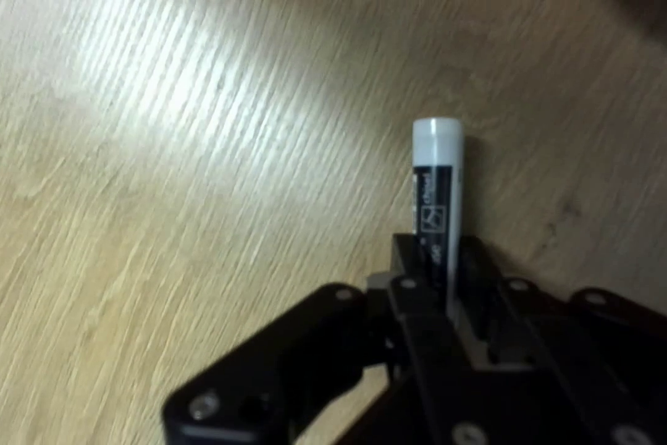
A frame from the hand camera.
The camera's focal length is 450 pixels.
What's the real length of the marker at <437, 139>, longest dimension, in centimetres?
6.0 centimetres
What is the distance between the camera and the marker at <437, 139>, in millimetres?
159 millimetres
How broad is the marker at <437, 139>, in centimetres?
1.7 centimetres
